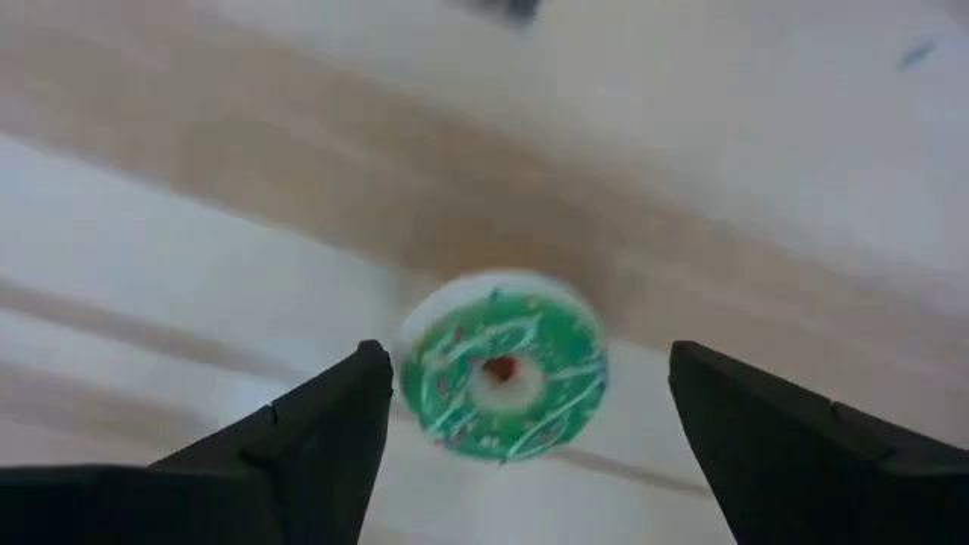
- fingertips to the green donut at <503, 371>: 0.8cm.
